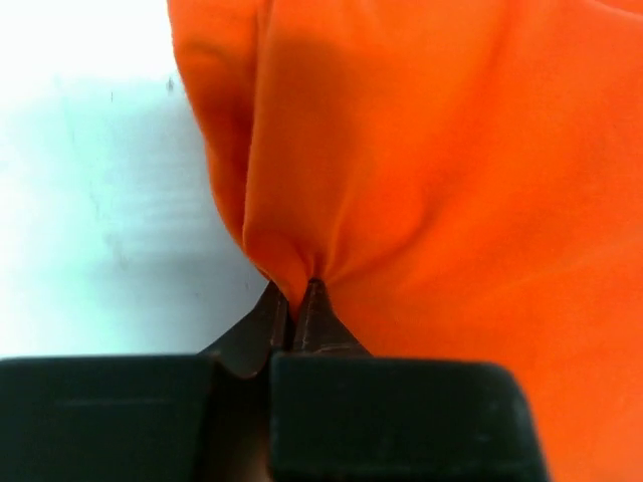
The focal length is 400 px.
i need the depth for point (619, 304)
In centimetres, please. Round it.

15 centimetres

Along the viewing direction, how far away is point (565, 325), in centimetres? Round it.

15 centimetres

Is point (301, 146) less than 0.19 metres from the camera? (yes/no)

Yes

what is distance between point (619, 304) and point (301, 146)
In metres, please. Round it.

0.14 metres

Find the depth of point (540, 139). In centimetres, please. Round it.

13 centimetres

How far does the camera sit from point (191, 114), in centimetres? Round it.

13 centimetres

